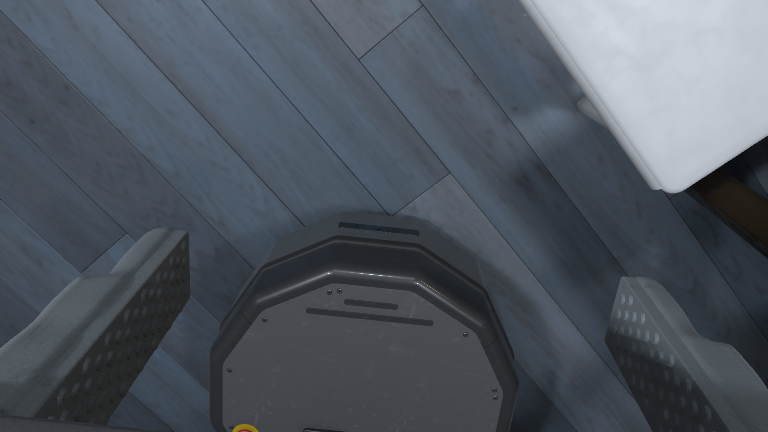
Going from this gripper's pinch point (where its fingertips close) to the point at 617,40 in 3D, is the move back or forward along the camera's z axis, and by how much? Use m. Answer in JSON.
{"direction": "forward", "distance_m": 0.481}

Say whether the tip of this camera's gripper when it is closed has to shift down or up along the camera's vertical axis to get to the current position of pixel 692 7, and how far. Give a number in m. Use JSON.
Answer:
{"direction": "up", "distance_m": 0.230}

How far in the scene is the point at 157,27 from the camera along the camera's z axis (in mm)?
1056

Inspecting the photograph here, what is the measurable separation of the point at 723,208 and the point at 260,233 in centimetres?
78.6

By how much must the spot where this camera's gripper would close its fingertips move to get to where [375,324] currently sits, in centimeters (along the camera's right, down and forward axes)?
(-1.8, 14.9, 79.3)

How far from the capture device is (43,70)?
3.579 ft

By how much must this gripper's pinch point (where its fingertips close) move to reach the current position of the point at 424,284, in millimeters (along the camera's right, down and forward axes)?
(56, 85, 770)

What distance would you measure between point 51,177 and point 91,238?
136 millimetres

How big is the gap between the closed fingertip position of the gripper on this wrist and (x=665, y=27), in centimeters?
59.3

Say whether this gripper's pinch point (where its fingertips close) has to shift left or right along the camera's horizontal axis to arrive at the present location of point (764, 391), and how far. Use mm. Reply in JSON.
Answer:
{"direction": "right", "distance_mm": 67}

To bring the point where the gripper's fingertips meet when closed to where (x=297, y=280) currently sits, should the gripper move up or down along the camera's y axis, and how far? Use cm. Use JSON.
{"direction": "down", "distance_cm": 7.9}

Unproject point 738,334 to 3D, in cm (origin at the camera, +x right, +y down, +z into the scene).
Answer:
(70.7, 23.6, 123.5)

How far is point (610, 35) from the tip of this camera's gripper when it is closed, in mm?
570

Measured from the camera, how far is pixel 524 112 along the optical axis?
42.75 inches

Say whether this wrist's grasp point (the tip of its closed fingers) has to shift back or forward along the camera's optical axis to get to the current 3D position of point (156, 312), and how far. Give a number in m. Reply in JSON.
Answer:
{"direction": "back", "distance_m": 0.024}

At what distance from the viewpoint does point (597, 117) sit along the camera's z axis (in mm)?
955

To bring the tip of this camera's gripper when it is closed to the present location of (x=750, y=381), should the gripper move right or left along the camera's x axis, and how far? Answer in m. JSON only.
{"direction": "right", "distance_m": 0.066}

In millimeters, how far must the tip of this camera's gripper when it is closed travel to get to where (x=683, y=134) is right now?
617

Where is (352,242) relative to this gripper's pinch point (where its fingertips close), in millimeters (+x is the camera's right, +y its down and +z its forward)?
(-56, 25, 844)

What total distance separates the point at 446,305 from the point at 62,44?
79.4 cm
